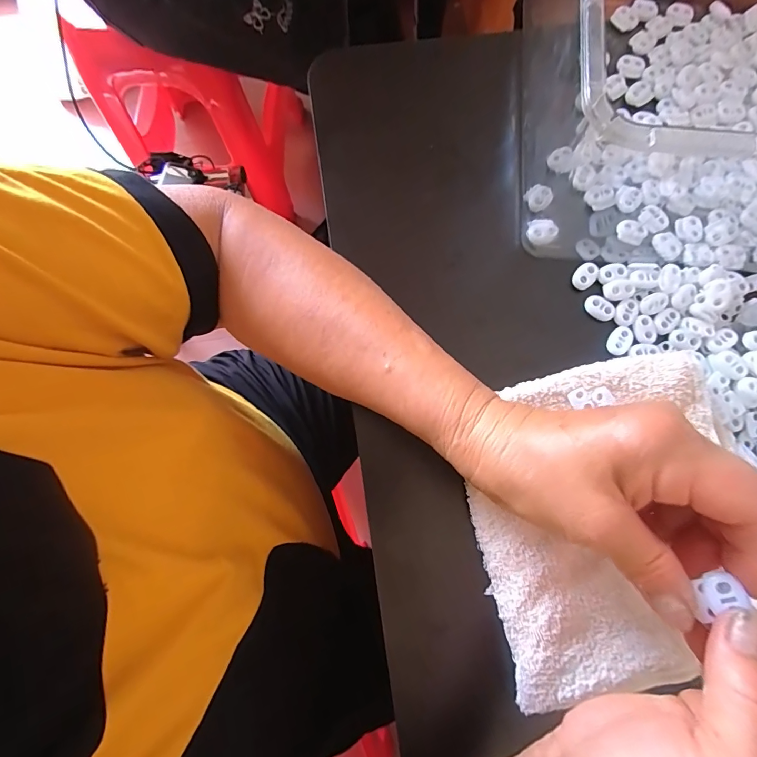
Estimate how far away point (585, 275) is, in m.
0.305
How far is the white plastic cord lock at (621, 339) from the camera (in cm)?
29.7
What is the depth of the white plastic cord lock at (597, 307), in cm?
30.4
